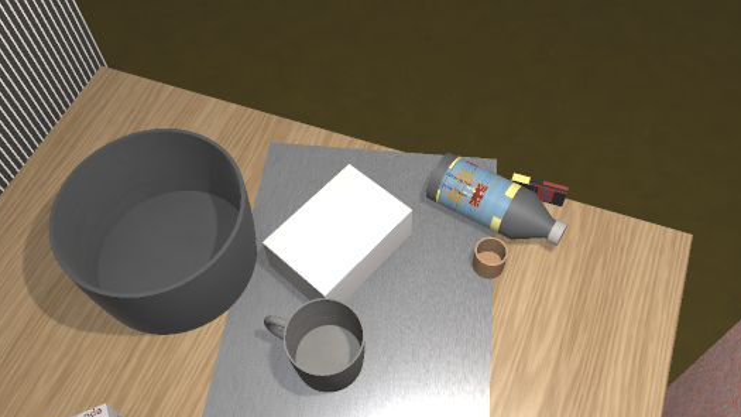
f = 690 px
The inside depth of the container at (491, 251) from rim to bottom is 32 millimetres.
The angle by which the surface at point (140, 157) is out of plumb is 2°.
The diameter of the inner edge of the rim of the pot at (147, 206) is 220 millimetres.
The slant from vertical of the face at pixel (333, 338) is 90°.
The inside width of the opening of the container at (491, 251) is 35 millimetres.
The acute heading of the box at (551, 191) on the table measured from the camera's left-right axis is 20°.
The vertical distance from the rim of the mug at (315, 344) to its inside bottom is 66 millimetres.
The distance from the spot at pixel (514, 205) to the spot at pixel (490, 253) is 73 millimetres.
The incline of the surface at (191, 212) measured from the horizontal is 0°.
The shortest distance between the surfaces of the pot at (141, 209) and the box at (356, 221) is 13 millimetres.
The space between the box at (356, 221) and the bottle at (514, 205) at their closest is 44 millimetres.
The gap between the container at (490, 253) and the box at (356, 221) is 85 millimetres.
